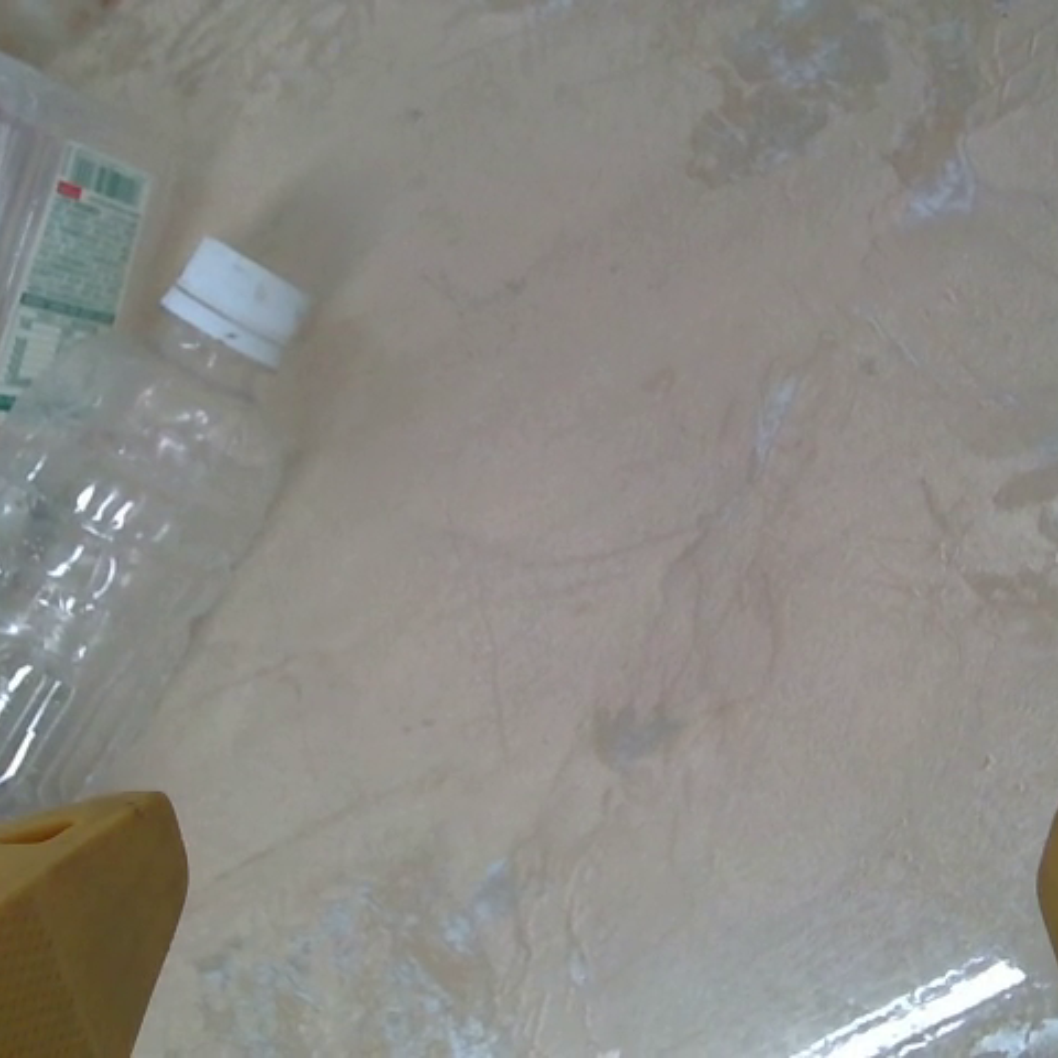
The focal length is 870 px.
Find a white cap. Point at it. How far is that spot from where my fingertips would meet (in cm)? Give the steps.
Where the fingertips would meet: pixel (611, 836), depth ≈ 9.4 cm
White cap: pixel (225, 296), depth ≈ 21.0 cm
Ahead = object depth − fingertip depth = 21.0 − 9.4 = 11.6 cm
Right of the fingertips ≈ -9.3 cm
Down from the fingertips ≈ -8.9 cm
Distance = √(ahead² + right² + down²) = √(11.6² + (-9.3)² + (-8.9)²) = 17.3 cm
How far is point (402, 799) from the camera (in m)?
0.24
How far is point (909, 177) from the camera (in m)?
0.22
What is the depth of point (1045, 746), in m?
0.21
